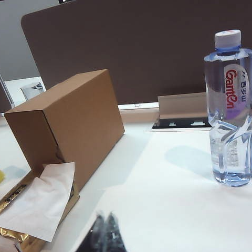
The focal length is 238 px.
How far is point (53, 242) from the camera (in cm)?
36.2
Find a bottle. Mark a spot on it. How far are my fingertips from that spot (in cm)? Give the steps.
Where the fingertips would meet: at (107, 218), depth ≈ 9.6 cm
Bottle: at (231, 110), depth ≈ 32.6 cm
Forward = object depth − fingertip depth = 32.6 − 9.6 = 23.0 cm
Right of the fingertips ≈ 14.7 cm
Down from the fingertips ≈ -5.7 cm
Total distance = √(forward² + right² + down²) = √(23.0² + 14.7² + (-5.7)²) = 27.9 cm
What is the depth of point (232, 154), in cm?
36.4
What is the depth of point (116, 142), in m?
0.602
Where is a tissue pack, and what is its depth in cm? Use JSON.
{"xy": [22, 210], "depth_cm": 35.2}
